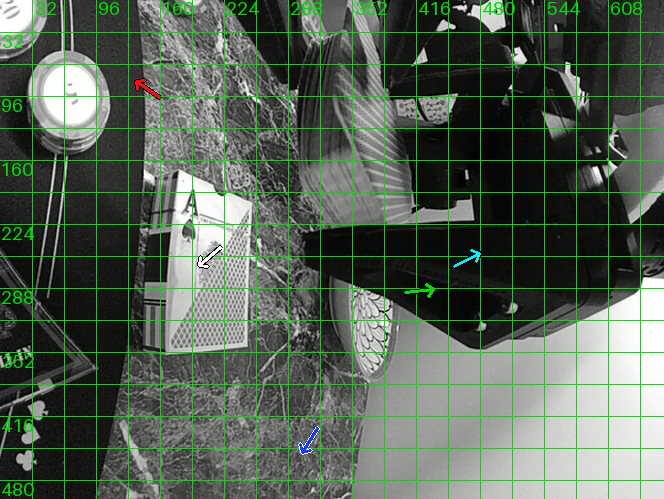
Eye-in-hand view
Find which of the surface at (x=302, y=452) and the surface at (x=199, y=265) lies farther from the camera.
The surface at (x=302, y=452), I'd say.

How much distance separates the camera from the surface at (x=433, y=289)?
Roughly 12.2 centimeters.

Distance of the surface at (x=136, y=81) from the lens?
I'd estimate 15.4 centimeters.

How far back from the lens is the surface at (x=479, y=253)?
8.6 centimeters.

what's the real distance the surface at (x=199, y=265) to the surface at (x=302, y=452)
Somewhere around 21.7 centimeters.

